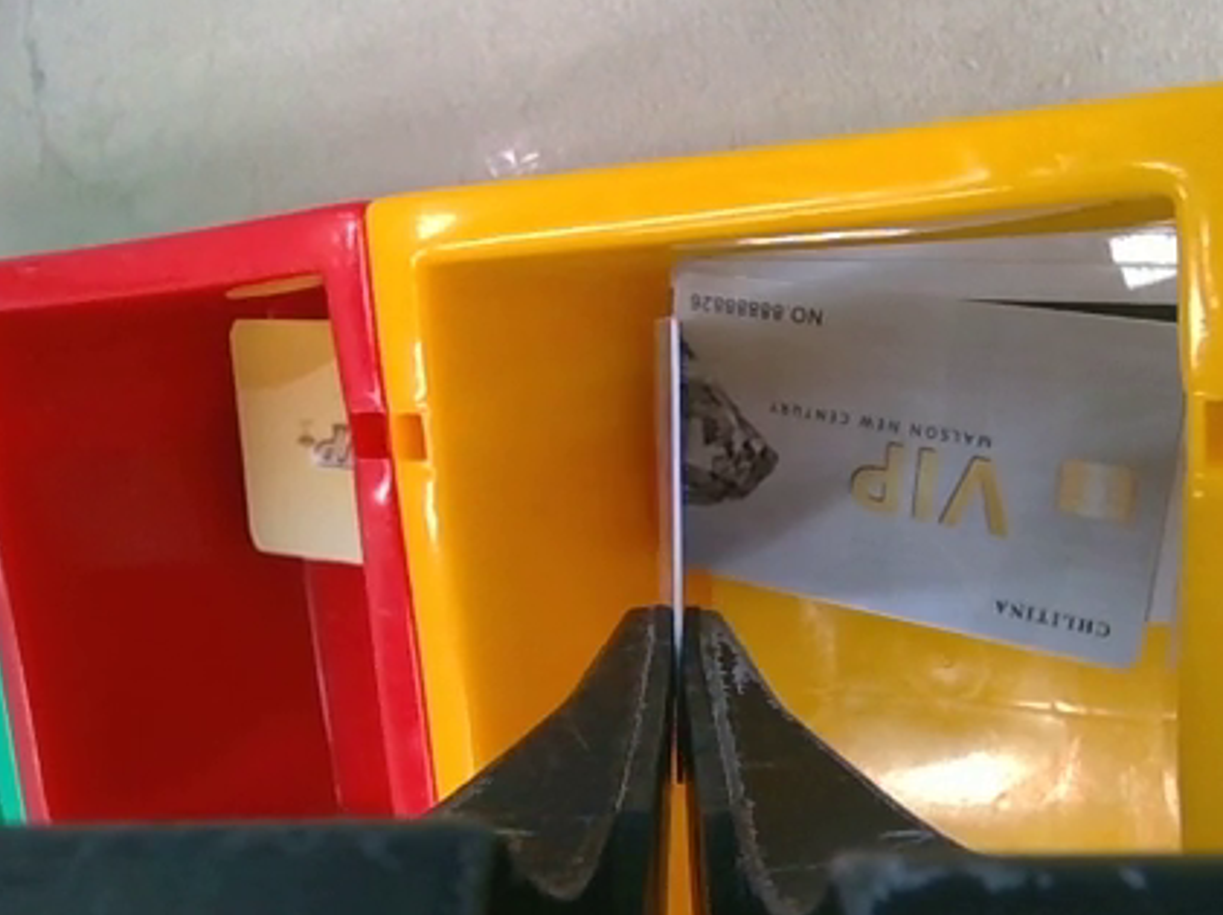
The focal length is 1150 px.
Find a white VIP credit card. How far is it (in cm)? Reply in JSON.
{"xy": [928, 460], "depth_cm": 18.4}
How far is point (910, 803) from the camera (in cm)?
8.4
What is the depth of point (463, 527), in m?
0.170
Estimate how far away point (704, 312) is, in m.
0.197
